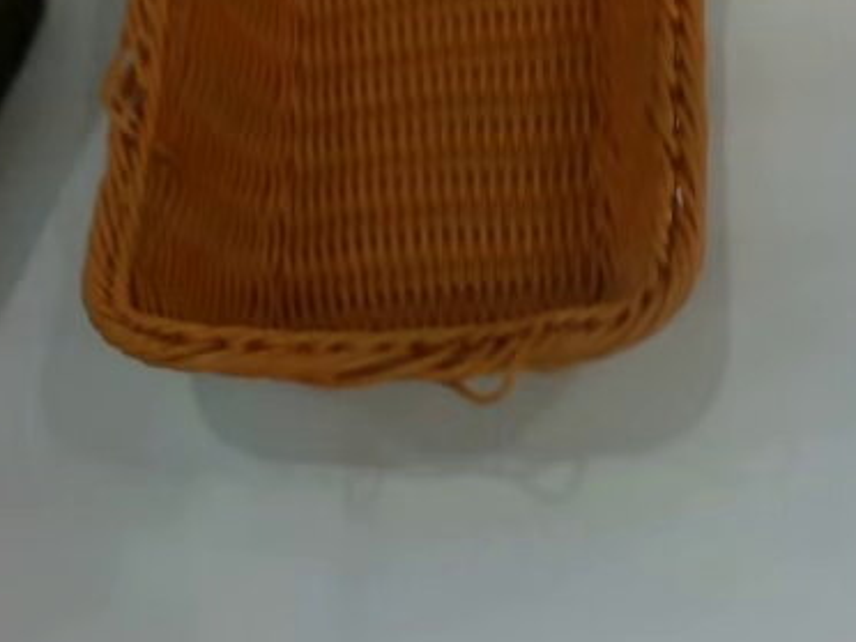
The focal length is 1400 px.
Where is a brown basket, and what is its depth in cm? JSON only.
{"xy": [408, 95], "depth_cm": 54.4}
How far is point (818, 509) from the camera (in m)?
0.460
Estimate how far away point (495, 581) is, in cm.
47.4
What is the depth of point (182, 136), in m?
0.489
